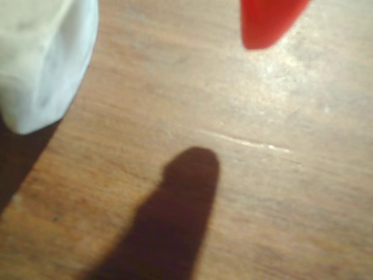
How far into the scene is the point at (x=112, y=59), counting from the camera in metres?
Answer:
0.063
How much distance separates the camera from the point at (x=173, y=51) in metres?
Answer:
0.064
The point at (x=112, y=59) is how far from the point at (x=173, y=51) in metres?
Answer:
0.027
